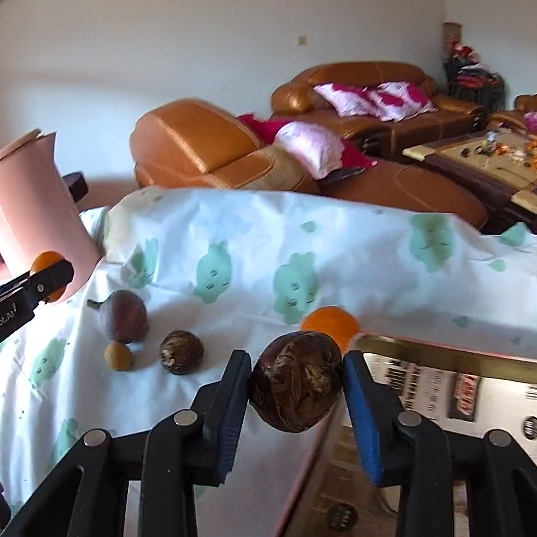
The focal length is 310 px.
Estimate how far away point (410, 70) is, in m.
2.633
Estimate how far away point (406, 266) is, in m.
0.248
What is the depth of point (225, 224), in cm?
31.8
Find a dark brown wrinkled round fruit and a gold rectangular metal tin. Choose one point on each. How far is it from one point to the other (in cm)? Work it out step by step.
Dark brown wrinkled round fruit: pixel (296, 388), depth ≈ 10.1 cm
Gold rectangular metal tin: pixel (505, 407), depth ≈ 17.5 cm
Difference across the image ≈ 16.4 cm
Depth difference = 17.5 − 10.1 = 7.4 cm
Straight-line distance = √(difference across the image² + depth difference²) = √(16.4² + 7.4²) = 18.0 cm
